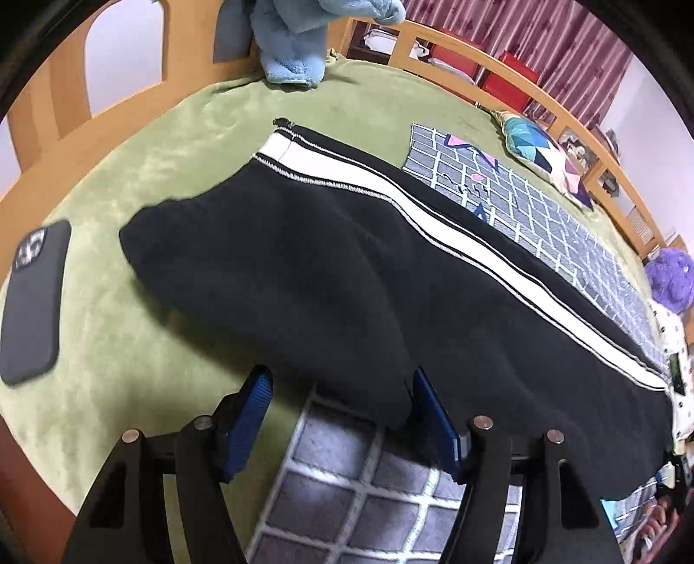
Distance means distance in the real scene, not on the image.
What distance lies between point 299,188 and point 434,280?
0.117m

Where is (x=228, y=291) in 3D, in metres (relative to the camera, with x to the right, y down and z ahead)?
(-0.058, -0.006, 0.128)

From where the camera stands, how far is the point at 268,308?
12.9 cm

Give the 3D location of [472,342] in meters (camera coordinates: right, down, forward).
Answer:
(0.091, 0.029, 0.171)

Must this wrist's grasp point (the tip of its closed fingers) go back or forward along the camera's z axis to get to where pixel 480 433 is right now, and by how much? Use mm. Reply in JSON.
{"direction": "back", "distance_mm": 63}

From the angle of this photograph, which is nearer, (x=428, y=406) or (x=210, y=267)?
(x=428, y=406)

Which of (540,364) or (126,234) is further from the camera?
(540,364)

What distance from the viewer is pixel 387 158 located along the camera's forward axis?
0.297m

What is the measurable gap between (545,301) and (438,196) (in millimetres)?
158

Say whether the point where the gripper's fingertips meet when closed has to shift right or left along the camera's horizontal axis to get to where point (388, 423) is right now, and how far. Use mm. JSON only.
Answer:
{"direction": "right", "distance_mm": 22}

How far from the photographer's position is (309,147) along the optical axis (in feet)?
0.676

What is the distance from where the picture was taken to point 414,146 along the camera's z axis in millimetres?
323

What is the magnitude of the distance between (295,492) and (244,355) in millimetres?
78

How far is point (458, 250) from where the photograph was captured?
211mm

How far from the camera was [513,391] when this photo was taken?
15.7 centimetres

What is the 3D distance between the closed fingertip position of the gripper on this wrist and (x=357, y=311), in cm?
3.1

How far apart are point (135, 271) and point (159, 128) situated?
0.262 m

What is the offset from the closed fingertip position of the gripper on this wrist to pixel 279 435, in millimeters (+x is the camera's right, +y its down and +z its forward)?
(-31, 32, -10)

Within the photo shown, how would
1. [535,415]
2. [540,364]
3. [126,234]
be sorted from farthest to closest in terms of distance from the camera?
[540,364] → [535,415] → [126,234]

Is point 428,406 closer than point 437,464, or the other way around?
point 428,406

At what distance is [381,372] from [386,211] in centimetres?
12.6

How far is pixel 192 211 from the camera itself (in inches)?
5.63

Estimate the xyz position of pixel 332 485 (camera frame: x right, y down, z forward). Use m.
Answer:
(-0.005, 0.093, 0.113)

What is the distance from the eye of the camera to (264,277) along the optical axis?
0.451 feet

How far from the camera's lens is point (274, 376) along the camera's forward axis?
0.446 ft

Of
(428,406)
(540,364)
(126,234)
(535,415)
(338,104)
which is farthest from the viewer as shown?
(338,104)

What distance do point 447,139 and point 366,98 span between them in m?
0.195
